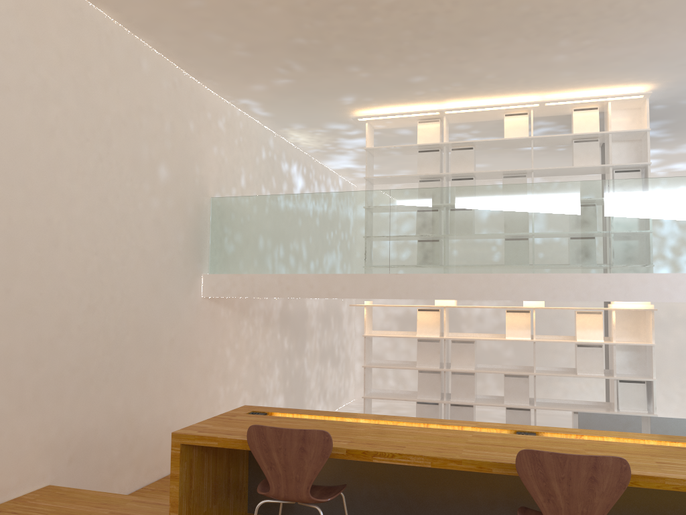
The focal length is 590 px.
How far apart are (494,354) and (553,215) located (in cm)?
554

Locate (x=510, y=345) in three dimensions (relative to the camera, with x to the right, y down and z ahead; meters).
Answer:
(2.82, 1.47, 9.98)

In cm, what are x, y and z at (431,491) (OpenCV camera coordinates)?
(46, 123, 313)

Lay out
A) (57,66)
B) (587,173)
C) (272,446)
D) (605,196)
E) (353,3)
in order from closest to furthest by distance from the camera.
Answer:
(272,446) < (57,66) < (353,3) < (605,196) < (587,173)

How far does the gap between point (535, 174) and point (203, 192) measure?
343 cm

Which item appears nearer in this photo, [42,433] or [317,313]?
[42,433]

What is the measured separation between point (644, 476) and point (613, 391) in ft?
12.8

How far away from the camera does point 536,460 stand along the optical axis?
217cm

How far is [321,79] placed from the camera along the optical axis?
5617 mm

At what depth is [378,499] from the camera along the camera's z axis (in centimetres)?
321

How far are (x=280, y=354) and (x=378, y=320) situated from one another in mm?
3449

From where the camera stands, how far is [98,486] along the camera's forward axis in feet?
14.3

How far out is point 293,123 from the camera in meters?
7.03

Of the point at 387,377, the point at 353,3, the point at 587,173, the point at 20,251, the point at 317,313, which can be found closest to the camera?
the point at 20,251

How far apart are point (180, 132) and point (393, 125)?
250 centimetres

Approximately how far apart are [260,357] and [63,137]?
3684 mm

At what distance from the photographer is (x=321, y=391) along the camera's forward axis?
9049 millimetres

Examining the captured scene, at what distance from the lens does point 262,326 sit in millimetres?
7048

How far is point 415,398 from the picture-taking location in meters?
6.31

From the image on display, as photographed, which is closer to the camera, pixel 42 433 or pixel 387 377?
pixel 42 433

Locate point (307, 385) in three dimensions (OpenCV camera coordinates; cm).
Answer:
(-50, 183, 848)

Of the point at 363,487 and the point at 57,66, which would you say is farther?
the point at 57,66

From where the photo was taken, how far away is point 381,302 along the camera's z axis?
10697 millimetres
